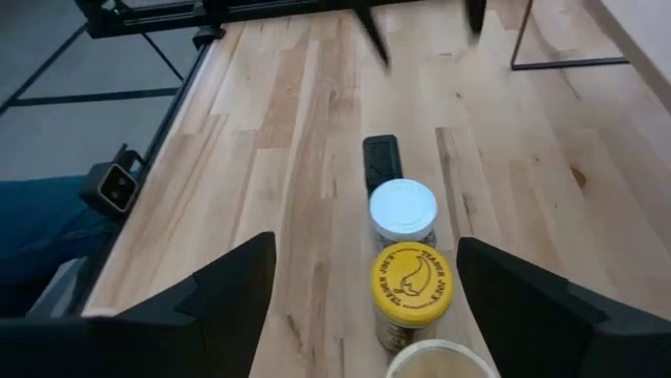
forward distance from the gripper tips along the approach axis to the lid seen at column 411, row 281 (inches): 2.7
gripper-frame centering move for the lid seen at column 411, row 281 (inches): 1.3 to the right / 2.4 down
